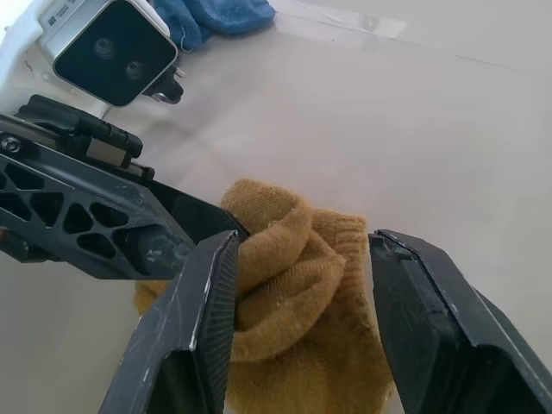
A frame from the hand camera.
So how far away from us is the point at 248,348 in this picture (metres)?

0.100 m

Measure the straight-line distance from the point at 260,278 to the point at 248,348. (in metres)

0.021 m

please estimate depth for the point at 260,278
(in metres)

0.108 m

